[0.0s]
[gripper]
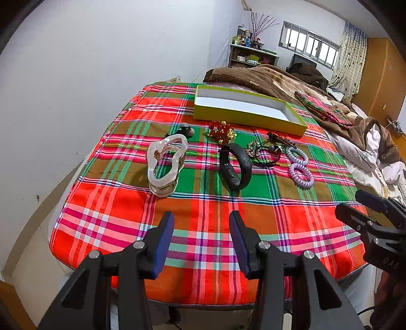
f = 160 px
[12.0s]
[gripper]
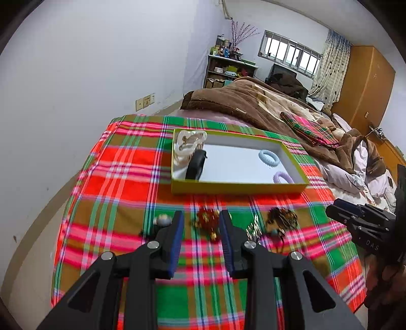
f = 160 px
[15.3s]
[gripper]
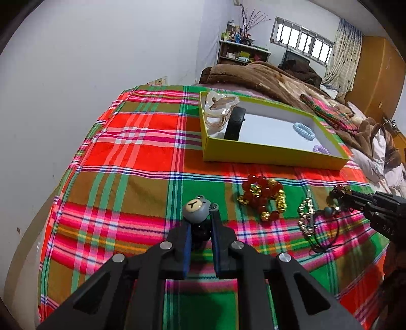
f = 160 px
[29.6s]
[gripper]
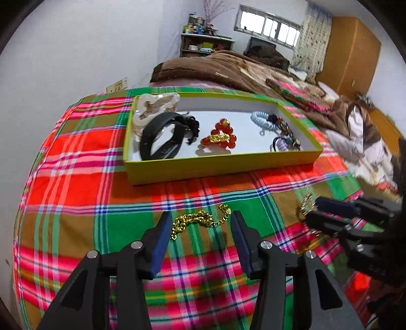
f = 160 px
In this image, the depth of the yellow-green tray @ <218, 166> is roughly 152 mm.
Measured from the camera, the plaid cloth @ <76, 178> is 136 mm away.
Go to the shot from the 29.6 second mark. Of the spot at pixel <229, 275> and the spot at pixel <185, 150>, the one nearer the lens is the spot at pixel <229, 275>.
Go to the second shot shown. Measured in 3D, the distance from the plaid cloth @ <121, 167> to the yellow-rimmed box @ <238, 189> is 207 mm.
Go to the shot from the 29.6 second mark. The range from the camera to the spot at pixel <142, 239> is 84 mm.
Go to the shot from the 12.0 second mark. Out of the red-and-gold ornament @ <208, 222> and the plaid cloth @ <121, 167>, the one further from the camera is the plaid cloth.
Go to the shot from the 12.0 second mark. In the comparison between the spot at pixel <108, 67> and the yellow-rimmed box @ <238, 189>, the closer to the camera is the yellow-rimmed box @ <238, 189>.
